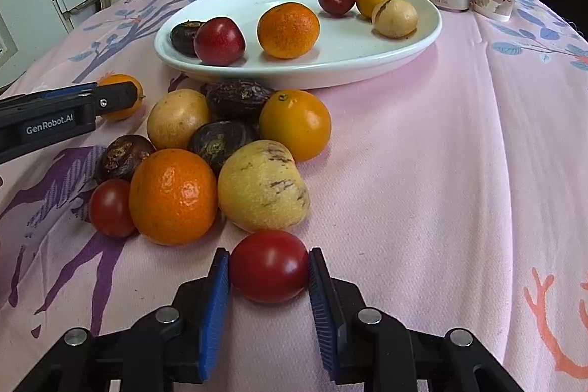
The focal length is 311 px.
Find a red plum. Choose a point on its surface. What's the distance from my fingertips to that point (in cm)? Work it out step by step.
Where the fingertips would meet: pixel (272, 264), depth ≈ 12.9 cm
Red plum: pixel (268, 266), depth ≈ 10.8 cm
Ahead = object depth − fingertip depth = 10.8 − 12.9 = -2.1 cm
Right of the fingertips ≈ -0.1 cm
Down from the fingertips ≈ -0.5 cm
Total distance = √(ahead² + right² + down²) = √((-2.1)² + (-0.1)² + (-0.5)²) = 2.2 cm
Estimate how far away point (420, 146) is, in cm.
16.4
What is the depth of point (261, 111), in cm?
16.2
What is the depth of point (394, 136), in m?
0.172
